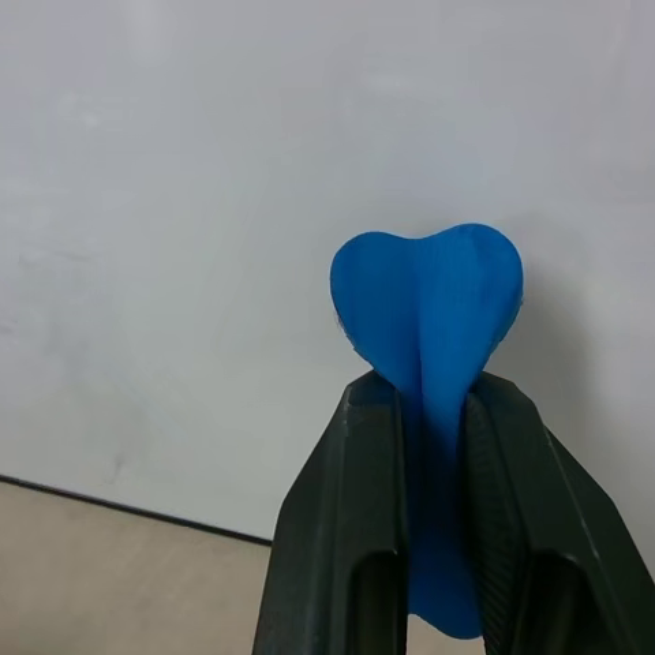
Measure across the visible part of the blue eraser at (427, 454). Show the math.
True size ~ 6.3 cm
Opposite edges: (427, 236), (427, 620)
Size in pixels = 620 - 236 = 384 px
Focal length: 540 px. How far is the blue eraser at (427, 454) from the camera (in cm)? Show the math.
Distance from the camera = focal length * true size / size in pixels = 540 * 6.3 / 384 = 8.9 cm
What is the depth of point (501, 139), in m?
0.104
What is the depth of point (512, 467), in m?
0.067
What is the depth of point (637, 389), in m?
0.126
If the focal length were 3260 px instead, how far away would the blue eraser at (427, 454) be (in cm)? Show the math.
Distance from the camera = focal length * true size / size in pixels = 3260 * 6.3 / 384 = 53.5 cm
